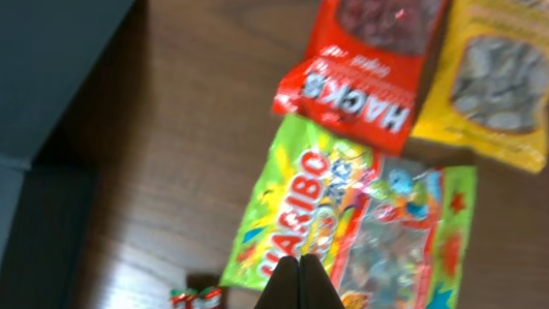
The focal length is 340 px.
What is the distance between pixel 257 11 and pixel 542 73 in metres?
0.241

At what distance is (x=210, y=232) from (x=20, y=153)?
140 mm

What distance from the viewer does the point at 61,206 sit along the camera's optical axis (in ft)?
0.821

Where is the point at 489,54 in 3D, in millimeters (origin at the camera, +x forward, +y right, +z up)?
(260, 174, 81)

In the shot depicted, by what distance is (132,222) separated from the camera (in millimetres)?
284

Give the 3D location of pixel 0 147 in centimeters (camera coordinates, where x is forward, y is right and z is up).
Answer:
(20.9, -16.4, 0.4)

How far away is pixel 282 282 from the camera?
0.074 meters

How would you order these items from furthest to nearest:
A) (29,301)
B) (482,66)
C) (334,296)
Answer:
1. (482,66)
2. (29,301)
3. (334,296)

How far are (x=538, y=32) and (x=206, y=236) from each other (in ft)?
1.051

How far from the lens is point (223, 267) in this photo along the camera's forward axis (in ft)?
0.924

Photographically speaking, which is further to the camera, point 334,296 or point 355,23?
point 355,23

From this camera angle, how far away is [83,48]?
0.250 metres

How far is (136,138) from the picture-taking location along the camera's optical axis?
0.944 ft

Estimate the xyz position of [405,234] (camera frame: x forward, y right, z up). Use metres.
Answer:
(0.260, 0.105, -0.063)

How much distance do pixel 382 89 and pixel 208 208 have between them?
172mm

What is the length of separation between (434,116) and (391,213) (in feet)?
0.285

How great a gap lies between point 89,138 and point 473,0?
339mm

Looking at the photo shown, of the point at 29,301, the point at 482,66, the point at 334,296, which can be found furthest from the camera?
the point at 482,66

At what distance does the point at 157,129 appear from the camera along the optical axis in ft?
0.945

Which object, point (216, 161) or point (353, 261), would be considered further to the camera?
point (216, 161)

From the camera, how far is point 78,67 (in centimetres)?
24.1

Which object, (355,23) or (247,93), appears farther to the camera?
(247,93)

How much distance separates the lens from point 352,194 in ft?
0.848
